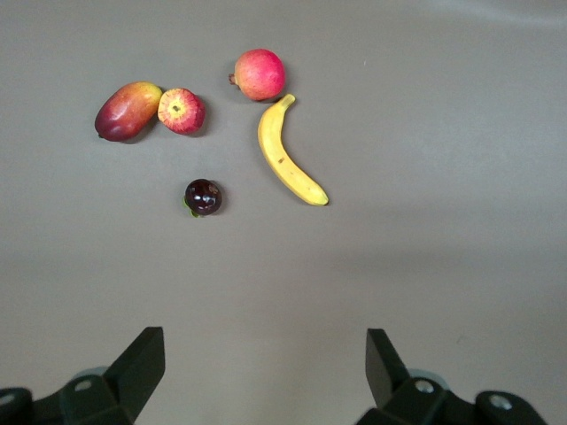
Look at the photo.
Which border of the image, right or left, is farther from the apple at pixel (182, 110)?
right
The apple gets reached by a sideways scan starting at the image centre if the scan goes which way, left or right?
left
